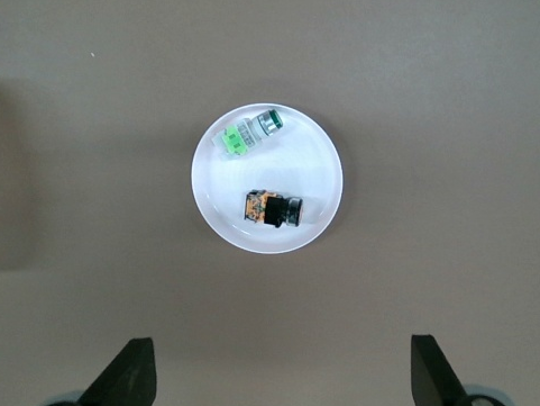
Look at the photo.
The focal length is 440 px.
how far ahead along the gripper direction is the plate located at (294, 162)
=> Approximately 37.9 cm
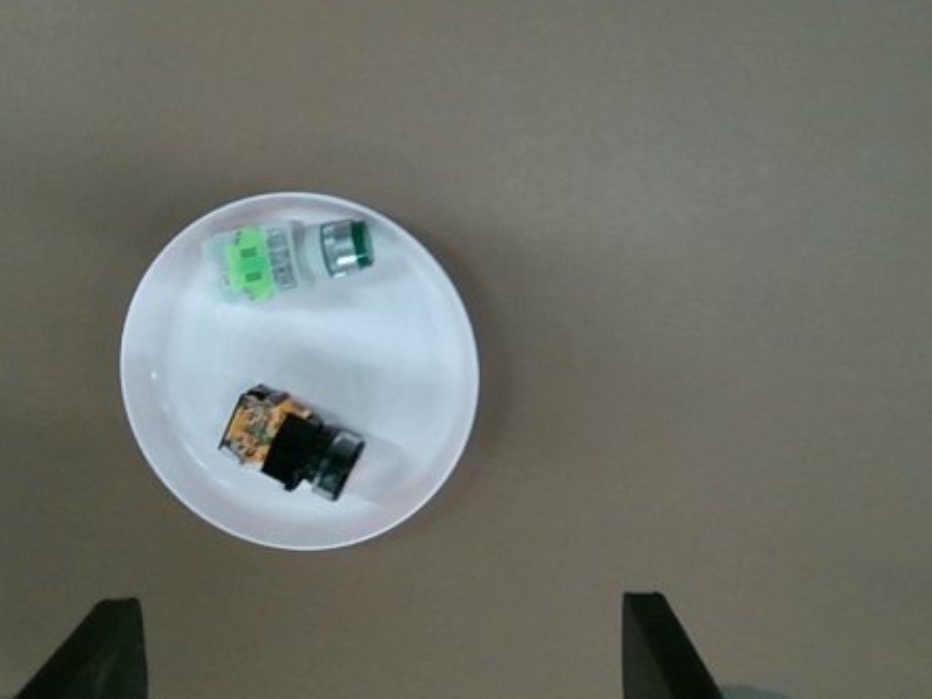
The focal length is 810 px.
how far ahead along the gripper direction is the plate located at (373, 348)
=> Approximately 26.1 cm
